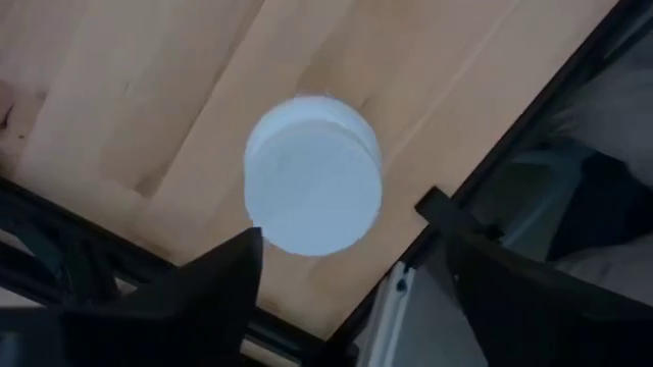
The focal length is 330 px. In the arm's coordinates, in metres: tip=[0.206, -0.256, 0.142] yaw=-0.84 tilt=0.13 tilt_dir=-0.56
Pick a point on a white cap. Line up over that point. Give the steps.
White cap: at (313, 152)
Going straight down, the gripper lands at: (346, 214)
Gap right in the picture ~ -0.012 m
Gap up in the picture ~ 0.026 m
Picture right, in the arm's axes = (cos(yaw), sin(yaw)) = (cos(-0.84), sin(-0.84)) = (0.667, -0.745)
Picture up, in the arm's axes = (-sin(yaw), cos(yaw)) = (0.745, 0.667)
Move = gap right * picture right + gap up * picture up = -0.012 * (0.667, -0.745) + 0.026 * (0.745, 0.667) = (0.011, 0.026) m
Target = tip + move = (0.206, -0.256) + (0.011, 0.026) = (0.217, -0.230) m
Distance to move = sqrt(0.011**2 + 0.026**2) = 0.028 m
Lined up before moving (within 0.02 m)? 0.028 >= 0.02, so no
